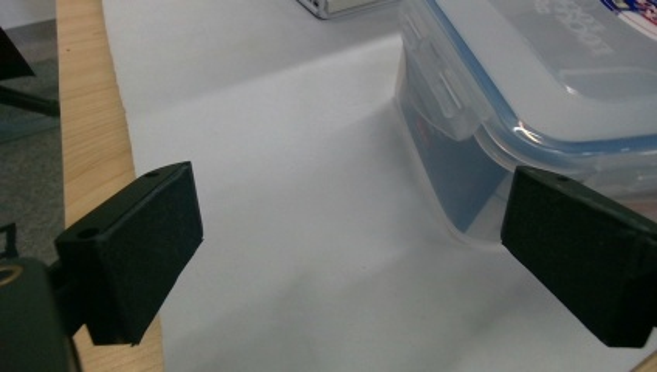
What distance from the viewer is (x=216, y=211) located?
154 millimetres

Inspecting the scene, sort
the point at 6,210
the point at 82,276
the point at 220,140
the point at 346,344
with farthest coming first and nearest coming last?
the point at 6,210 > the point at 220,140 > the point at 346,344 > the point at 82,276

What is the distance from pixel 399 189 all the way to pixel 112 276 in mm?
126

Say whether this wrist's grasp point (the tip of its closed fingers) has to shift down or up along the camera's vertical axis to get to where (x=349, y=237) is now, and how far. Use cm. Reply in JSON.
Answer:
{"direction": "down", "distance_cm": 2.1}

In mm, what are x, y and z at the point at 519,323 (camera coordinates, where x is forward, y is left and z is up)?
(126, -72, -51)

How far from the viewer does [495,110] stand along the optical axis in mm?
107

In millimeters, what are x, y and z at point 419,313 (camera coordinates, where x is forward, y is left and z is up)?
(127, -34, -48)

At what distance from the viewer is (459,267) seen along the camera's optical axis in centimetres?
13.9

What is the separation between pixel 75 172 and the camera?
18.2 centimetres

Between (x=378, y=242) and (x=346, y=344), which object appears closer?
(x=346, y=344)

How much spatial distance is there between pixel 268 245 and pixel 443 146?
9.0cm

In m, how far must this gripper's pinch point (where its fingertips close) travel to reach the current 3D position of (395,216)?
0.049

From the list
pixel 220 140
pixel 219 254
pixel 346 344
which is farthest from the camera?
pixel 220 140

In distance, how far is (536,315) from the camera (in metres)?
0.128

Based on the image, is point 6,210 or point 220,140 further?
point 6,210

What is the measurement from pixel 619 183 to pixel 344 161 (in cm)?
10.8

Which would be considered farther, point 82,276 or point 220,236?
point 220,236

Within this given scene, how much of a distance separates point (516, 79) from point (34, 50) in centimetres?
177.0

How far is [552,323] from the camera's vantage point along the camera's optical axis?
126mm

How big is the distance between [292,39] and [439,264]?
0.609 ft

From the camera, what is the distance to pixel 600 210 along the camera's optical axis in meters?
0.068

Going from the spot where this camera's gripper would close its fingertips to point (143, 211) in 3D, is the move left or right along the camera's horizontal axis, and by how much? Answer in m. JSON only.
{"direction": "left", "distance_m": 0.051}

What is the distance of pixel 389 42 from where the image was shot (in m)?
0.242

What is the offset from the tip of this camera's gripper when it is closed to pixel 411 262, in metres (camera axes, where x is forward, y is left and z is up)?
(0.029, -0.025, -0.030)

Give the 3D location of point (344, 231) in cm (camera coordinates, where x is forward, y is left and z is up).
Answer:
(14.9, -0.7, -2.0)

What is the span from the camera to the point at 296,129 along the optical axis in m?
0.187

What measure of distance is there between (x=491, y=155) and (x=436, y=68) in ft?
0.147
